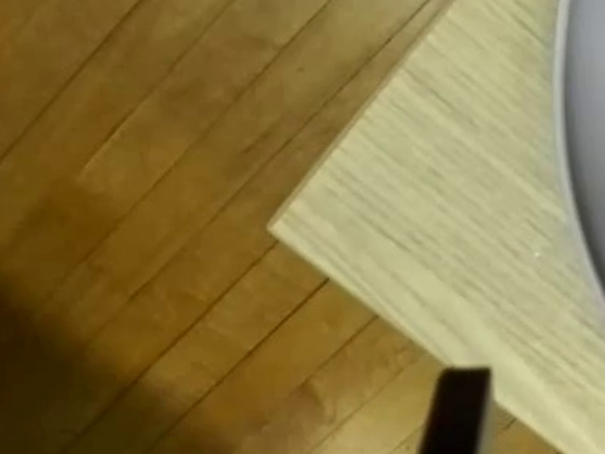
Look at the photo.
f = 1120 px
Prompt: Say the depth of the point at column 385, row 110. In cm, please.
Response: 28.0cm

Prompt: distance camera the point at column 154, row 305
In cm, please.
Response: 118.1cm

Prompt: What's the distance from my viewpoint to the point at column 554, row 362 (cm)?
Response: 29.2cm

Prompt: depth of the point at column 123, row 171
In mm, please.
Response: 1136mm

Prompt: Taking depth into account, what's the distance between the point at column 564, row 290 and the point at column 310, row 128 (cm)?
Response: 79.4cm

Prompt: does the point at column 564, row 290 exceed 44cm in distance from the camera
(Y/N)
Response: N

